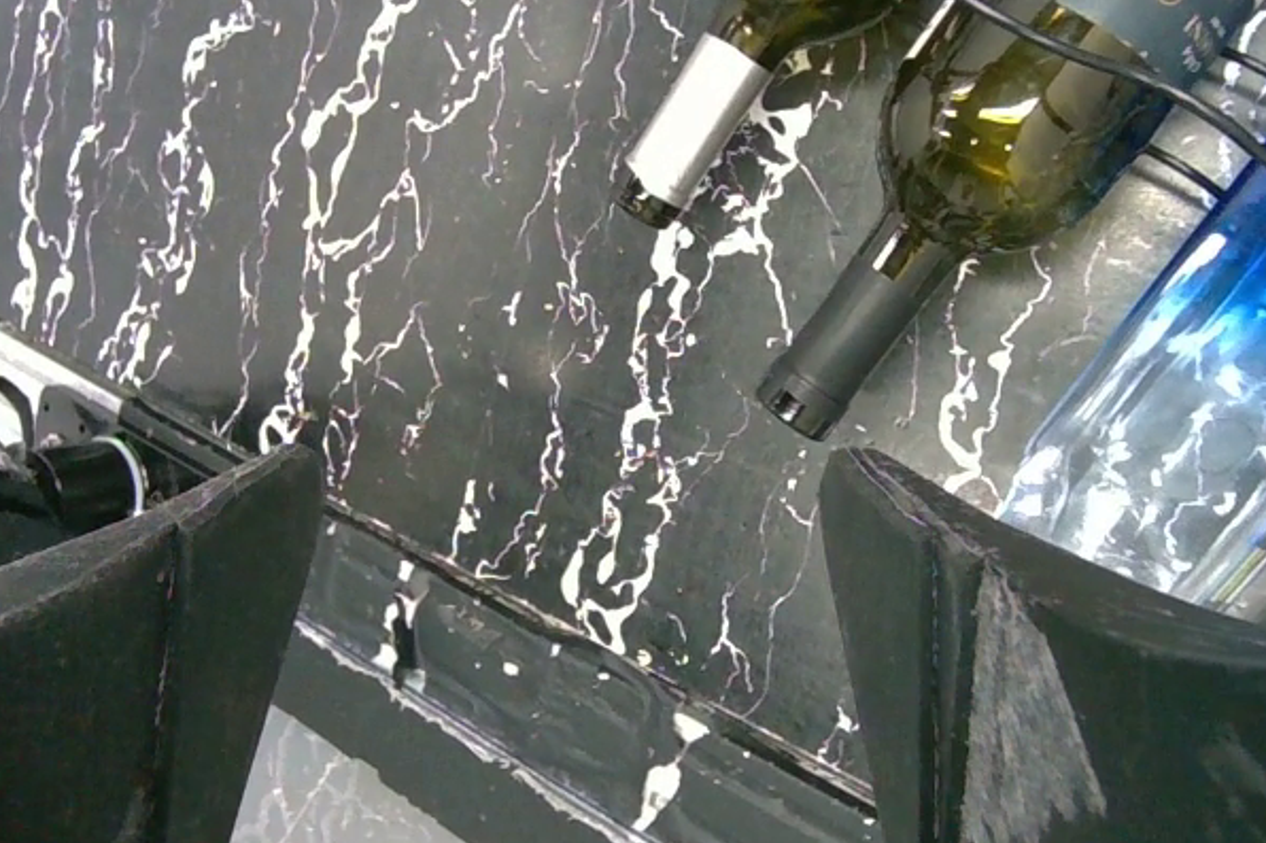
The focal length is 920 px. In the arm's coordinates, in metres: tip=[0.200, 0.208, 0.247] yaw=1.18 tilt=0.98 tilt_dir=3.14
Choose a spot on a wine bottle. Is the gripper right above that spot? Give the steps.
Wine bottle: pixel (1014, 130)
Spot straight below the gripper: (895, 404)
Error right in the picture ≈ 0.051 m
Error up in the picture ≈ 0.081 m
Picture right, in the arm's axes = (cos(yaw), sin(yaw)) = (cos(1.18), sin(1.18)) = (0.381, 0.925)
Picture up, in the arm's axes = (-sin(yaw), cos(yaw)) = (-0.925, 0.381)
Move = error right × picture right + error up × picture up = 0.051 × (0.381, 0.925) + 0.081 × (-0.925, 0.381) = (-0.055, 0.078) m
Goal = tip + move = (0.200, 0.208) + (-0.055, 0.078) = (0.145, 0.286) m
Distance to move = √((-0.055)² + 0.078²) = 0.095 m
Lined up (within 0.02 m)? 0.095 ≥ 0.02, so no
